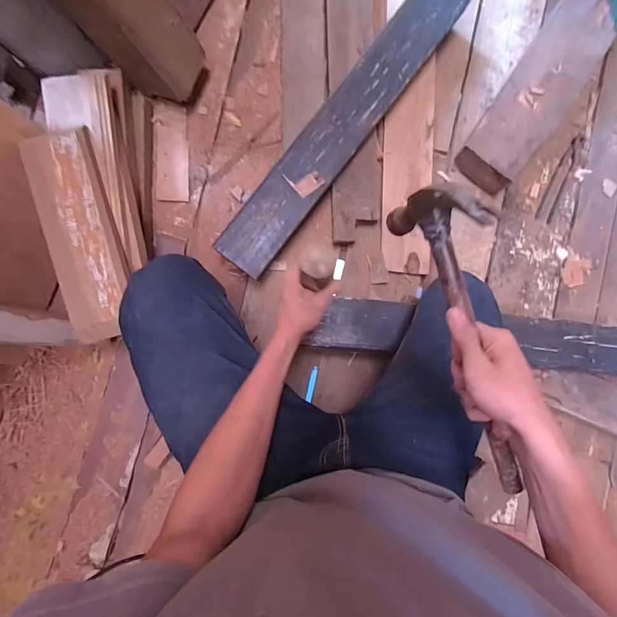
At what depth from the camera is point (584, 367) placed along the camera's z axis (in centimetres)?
66.7

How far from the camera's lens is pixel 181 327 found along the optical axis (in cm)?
48.2

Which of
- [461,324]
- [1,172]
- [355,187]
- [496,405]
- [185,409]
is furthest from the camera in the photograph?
[355,187]

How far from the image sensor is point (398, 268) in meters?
0.781

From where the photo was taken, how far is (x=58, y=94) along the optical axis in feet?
2.218

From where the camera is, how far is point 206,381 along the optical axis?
475mm

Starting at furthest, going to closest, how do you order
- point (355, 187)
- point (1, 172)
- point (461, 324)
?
1. point (355, 187)
2. point (1, 172)
3. point (461, 324)

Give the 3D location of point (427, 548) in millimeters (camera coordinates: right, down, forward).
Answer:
(92, 185, 253)

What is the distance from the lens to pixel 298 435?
0.491m

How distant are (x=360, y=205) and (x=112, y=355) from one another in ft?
1.952

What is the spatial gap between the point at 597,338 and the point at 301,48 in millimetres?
843

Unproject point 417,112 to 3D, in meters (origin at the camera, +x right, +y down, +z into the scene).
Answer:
(0.242, -0.422, 0.798)

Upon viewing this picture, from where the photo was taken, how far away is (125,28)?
0.643m

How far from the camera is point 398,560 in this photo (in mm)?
244

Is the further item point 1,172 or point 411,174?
point 411,174

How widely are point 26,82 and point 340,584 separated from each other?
3.266 ft

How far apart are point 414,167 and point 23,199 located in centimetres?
72.8

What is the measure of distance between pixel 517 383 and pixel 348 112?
633 millimetres

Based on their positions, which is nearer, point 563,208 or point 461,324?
point 461,324

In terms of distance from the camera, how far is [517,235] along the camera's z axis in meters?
0.799

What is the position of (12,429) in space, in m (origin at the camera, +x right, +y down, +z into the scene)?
(-0.563, 0.237, 0.729)

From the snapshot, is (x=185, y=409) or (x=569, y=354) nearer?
(x=185, y=409)

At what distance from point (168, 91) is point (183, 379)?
1.901 ft
